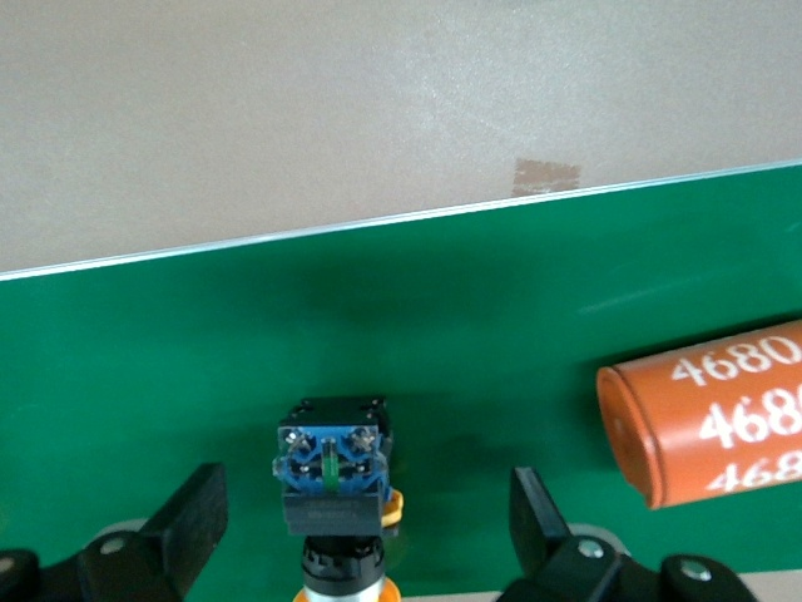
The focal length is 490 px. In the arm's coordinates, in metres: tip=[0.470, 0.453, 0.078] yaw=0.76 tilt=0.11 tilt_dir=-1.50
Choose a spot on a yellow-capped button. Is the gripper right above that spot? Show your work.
Yellow-capped button: pixel (327, 470)
Where the gripper would land: (372, 479)
Error right in the image ≈ -0.010 m
Error up in the image ≈ 0.015 m
Image right, in the arm's axes = (cos(yaw), sin(yaw)) = (cos(0.76), sin(0.76)) = (0.725, 0.689)
Image up, in the arm's axes = (-sin(yaw), cos(yaw)) = (-0.689, 0.725)
Move = error right × image right + error up × image up = -0.010 × (0.725, 0.689) + 0.015 × (-0.689, 0.725) = (-0.018, 0.004) m
New position = tip + move = (0.470, 0.453) + (-0.018, 0.004) = (0.452, 0.457) m
Length of the move = √((-0.018)² + 0.004²) = 0.018 m
Lined up (within 0.02 m)? 0.018 < 0.02, so yes
